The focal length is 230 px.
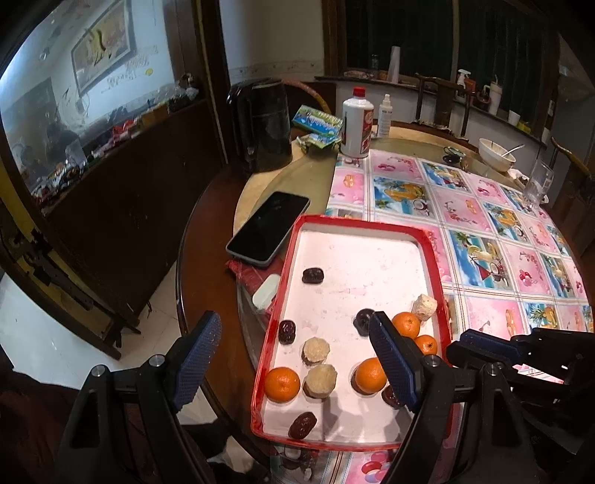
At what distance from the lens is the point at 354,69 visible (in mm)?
1189

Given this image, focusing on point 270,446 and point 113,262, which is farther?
point 113,262

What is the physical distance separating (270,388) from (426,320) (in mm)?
195

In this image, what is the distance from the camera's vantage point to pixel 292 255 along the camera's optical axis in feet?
1.00

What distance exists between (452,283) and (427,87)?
1.54 m

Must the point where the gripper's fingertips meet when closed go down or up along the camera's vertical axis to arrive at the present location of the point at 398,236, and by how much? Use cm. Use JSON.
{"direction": "up", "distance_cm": 5.9}

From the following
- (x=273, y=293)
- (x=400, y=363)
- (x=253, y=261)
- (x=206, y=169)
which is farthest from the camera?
(x=206, y=169)

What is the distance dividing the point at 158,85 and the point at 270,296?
159.8 centimetres

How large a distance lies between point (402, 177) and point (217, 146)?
1.37 m

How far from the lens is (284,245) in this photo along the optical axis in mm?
348

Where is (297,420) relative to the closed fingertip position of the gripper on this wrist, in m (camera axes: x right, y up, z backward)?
(0.003, -0.125, -0.044)

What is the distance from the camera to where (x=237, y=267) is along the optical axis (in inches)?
13.21

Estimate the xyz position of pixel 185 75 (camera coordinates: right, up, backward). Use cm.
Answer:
(-70.4, 112.9, -102.3)

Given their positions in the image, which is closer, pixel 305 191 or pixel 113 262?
pixel 305 191

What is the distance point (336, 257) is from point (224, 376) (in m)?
0.22

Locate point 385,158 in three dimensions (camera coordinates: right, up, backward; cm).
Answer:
(23.9, 24.6, -54.1)

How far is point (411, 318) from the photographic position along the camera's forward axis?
0.22 metres

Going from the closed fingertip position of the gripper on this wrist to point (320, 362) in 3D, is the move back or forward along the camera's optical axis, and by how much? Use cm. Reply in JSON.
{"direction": "forward", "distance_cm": 9.7}

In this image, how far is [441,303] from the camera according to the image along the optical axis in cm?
23.8

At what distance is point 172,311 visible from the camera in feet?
3.75

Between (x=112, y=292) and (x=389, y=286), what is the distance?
1224 millimetres

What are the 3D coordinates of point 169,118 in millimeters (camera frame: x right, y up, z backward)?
(-686, 728, -960)

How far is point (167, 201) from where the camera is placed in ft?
3.81

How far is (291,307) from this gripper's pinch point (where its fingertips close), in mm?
149

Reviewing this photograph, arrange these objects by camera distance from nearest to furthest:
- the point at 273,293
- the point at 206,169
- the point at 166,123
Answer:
the point at 273,293, the point at 166,123, the point at 206,169

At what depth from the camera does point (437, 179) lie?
0.48 meters

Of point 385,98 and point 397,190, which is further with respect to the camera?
point 385,98
